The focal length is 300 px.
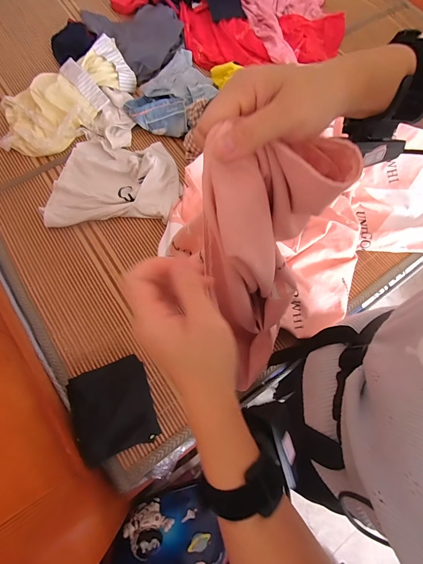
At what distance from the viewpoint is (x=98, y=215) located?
0.874m

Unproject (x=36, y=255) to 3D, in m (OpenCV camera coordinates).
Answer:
(-0.480, -0.071, 0.822)

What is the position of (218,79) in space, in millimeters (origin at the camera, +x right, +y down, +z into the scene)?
(25, -759, 1123)

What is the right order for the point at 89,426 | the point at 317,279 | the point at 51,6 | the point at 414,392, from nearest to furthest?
the point at 414,392 < the point at 89,426 < the point at 317,279 < the point at 51,6

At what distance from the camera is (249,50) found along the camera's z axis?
3.691ft

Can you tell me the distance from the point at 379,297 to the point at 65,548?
0.865 meters

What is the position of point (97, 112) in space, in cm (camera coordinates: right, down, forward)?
(-38.7, -57.6, 101.8)

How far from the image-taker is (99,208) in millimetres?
873

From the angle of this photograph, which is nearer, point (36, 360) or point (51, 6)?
point (36, 360)

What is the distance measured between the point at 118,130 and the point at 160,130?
0.451 ft

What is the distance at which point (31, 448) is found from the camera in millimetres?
452

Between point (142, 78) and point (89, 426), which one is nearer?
point (89, 426)

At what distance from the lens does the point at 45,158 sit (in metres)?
0.959

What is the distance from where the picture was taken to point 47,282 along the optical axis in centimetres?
79.5

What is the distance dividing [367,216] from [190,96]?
706 millimetres

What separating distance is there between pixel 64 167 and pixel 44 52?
596 mm

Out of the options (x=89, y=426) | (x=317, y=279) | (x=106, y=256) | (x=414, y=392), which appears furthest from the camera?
(x=106, y=256)

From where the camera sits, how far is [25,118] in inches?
38.09

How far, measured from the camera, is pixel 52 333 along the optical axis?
0.744 m

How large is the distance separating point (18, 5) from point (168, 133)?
0.947 metres

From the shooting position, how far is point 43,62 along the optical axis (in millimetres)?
1139

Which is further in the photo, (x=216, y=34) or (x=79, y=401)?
(x=216, y=34)

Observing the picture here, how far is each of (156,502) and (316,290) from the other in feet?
2.019
